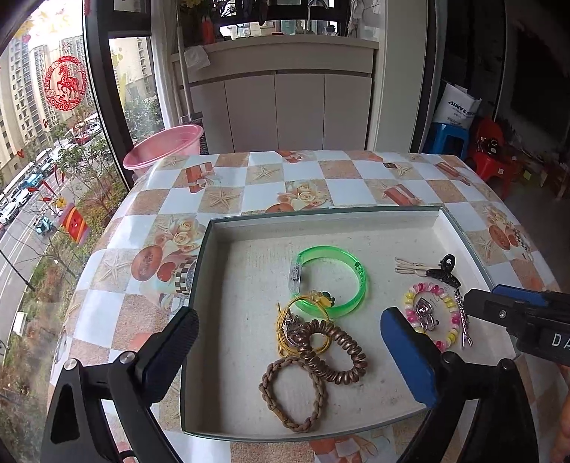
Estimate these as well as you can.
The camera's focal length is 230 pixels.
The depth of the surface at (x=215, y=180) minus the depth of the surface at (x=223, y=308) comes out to 16.3 cm.
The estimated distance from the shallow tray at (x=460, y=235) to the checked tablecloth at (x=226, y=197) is 32.3 cm.
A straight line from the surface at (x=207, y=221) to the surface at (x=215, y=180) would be 10.6 cm long.
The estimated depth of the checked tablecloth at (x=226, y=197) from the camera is 33.5 cm.
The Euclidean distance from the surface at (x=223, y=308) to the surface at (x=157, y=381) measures 14.5 cm.
